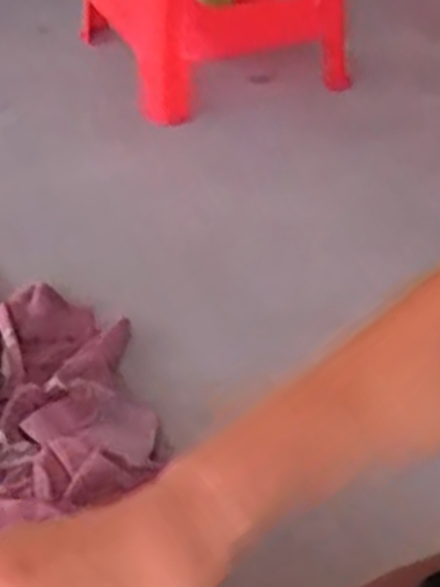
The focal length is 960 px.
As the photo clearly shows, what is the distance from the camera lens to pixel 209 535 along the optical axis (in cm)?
33.9

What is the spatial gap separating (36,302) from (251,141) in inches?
21.98

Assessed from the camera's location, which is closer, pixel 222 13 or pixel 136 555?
pixel 136 555

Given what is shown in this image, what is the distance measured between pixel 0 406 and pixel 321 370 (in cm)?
52.4

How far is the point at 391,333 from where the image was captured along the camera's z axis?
0.428m

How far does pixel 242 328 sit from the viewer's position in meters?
1.225

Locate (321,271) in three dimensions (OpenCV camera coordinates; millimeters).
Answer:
(141, -30, 1329)

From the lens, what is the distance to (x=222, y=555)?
337 mm

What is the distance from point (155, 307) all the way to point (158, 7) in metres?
0.426

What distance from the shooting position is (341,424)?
388 millimetres

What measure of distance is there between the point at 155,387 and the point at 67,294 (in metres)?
0.160

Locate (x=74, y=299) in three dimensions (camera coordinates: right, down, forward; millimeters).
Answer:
(-161, 6, 1082)

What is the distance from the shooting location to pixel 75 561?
12.64 inches

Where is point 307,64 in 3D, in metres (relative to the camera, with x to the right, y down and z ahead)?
(0.144, -0.379, 1.587)

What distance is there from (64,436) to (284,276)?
54.6 centimetres

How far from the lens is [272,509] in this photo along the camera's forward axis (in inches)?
14.03

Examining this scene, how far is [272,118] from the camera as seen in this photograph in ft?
4.937

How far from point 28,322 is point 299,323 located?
1.307ft

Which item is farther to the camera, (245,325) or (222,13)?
(222,13)

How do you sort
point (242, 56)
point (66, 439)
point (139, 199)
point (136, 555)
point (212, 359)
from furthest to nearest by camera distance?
1. point (242, 56)
2. point (139, 199)
3. point (212, 359)
4. point (66, 439)
5. point (136, 555)

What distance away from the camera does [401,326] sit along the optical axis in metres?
0.428

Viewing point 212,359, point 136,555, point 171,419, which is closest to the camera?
point 136,555

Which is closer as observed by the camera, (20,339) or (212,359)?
(20,339)
